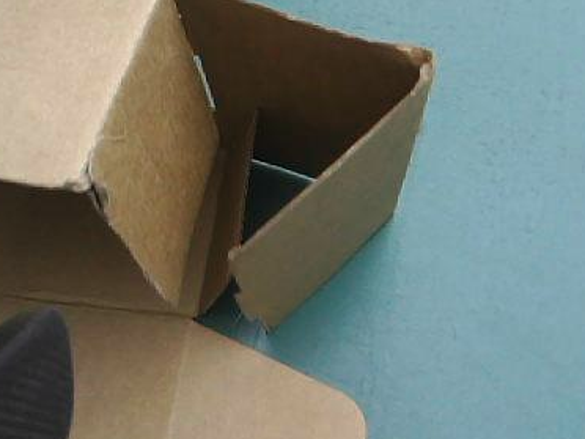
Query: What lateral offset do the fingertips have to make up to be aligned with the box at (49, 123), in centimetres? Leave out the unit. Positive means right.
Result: -9.3
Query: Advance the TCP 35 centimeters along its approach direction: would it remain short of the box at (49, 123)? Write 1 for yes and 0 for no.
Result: 0
